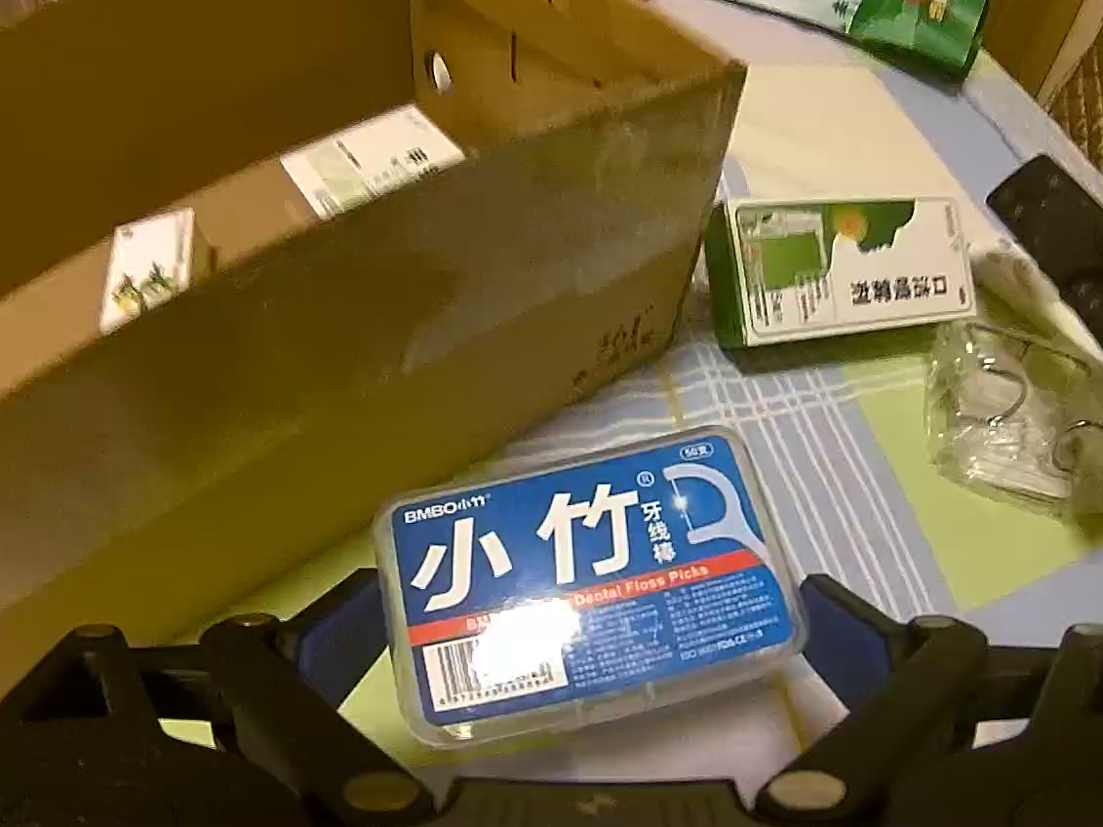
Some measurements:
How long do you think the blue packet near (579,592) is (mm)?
roughly 70mm
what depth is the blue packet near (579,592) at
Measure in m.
roughly 0.120m
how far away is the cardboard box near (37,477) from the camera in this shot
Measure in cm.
roughly 11.9cm
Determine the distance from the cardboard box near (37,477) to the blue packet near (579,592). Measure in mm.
roughly 115mm
